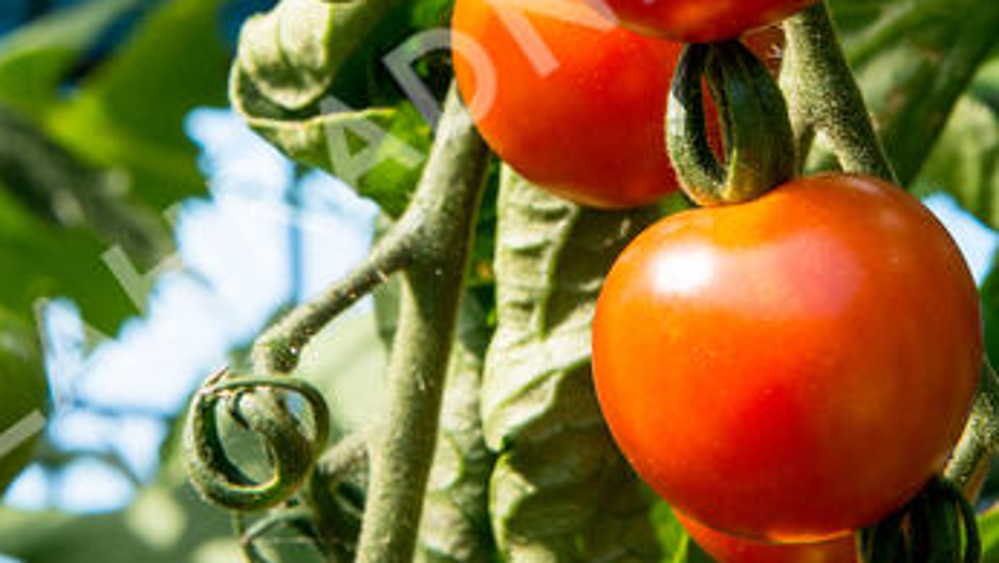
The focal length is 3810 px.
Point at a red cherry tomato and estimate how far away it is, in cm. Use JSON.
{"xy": [789, 356], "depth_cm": 33.2}
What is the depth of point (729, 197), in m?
0.345
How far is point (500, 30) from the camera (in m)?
0.371
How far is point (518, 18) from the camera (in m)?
0.370
